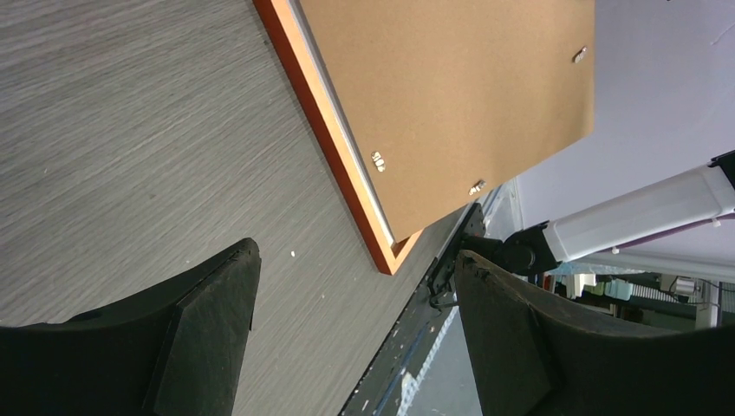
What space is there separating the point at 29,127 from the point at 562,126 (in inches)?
20.04

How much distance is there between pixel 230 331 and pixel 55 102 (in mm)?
175

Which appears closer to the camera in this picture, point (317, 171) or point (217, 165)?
point (217, 165)

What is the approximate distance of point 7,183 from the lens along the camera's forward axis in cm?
18.4

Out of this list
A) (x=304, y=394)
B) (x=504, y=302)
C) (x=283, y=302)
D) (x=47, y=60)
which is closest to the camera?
(x=504, y=302)

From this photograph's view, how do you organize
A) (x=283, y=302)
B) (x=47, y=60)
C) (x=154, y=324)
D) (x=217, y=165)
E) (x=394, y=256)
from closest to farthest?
(x=154, y=324), (x=47, y=60), (x=217, y=165), (x=283, y=302), (x=394, y=256)

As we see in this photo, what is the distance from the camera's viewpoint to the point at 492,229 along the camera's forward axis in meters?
0.73

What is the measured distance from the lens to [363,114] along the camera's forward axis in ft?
1.18

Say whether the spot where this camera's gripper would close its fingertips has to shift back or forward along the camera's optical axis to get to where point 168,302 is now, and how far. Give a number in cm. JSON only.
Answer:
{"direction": "back", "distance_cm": 6.4}

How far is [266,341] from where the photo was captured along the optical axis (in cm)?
31.8

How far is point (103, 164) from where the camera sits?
0.21 meters

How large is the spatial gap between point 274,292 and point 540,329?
274 mm

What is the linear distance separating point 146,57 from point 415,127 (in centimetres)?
24.4

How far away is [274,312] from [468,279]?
23.4 cm

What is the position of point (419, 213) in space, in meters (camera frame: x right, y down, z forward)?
(0.060, 0.006, 0.438)

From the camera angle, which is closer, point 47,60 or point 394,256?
point 47,60

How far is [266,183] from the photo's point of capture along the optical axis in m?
0.31

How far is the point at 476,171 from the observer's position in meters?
0.45

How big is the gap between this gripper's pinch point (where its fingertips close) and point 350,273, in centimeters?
25.8

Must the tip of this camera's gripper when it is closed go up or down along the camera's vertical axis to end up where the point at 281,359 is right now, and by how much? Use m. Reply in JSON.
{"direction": "down", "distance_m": 0.116}

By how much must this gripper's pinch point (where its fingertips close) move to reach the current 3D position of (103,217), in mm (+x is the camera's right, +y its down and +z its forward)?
(-151, -13, 67)

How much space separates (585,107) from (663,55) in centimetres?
22.2

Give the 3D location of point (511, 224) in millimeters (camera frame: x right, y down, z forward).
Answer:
(320, 36, 828)

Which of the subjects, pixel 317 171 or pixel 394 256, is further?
pixel 394 256

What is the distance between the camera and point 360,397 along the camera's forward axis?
17.11 inches

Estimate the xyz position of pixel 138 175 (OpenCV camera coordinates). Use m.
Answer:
(-0.142, -0.021, 0.230)

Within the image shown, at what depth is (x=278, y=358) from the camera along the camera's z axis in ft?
1.08
